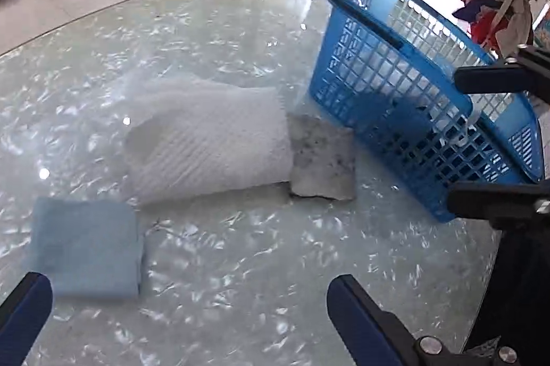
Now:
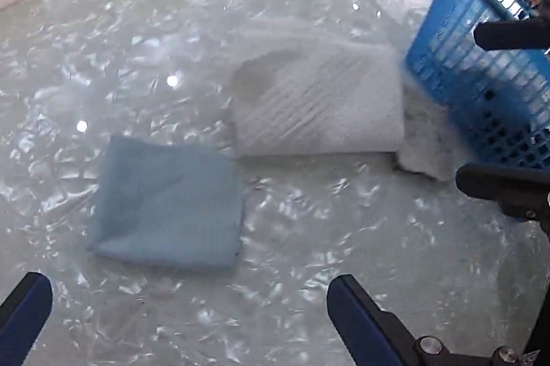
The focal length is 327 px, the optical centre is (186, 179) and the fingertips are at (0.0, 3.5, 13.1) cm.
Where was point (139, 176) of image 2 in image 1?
[60, 229]
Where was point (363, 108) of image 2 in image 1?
[247, 148]
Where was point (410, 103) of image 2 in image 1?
[310, 132]
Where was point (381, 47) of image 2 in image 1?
[267, 89]
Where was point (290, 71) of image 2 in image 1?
[175, 127]
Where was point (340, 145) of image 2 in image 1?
[226, 184]
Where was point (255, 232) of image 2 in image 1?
[157, 265]
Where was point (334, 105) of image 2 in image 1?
[218, 151]
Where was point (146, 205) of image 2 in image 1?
[67, 251]
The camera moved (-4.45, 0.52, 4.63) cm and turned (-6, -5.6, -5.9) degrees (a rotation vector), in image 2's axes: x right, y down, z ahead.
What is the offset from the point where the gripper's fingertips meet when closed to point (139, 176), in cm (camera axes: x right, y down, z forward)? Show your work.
In image 1: (60, 229)
Lens distortion: too large to triangulate
Estimated depth ≈ 19.9 cm
Right of the camera = (x - centre x) × depth / focal length = (139 - 186) × 19.9 / 327 = -2.9 cm
Down from the camera = (y - centre y) × depth / focal length = (176 - 179) × 19.9 / 327 = -0.2 cm
Offset = (right, down, depth) - fingertips = (-2.9, -0.2, 19.9) - (0.0, 3.5, 13.1) = (-2.9, -3.7, 6.8) cm
If I closed now, would that point be between the fingertips? no
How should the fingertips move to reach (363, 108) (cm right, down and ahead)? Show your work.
In image 1: (247, 148)
Lens distortion: too large to triangulate
Estimated depth ≈ 19.1 cm
Right of the camera ≈ 11.8 cm
Down from the camera ≈ -4.7 cm
Offset = (right, down, depth) - fingertips = (11.8, -4.7, 19.1) - (0.0, 3.5, 13.1) = (11.8, -8.2, 6.0) cm
If I closed now, would that point be between the fingertips? no
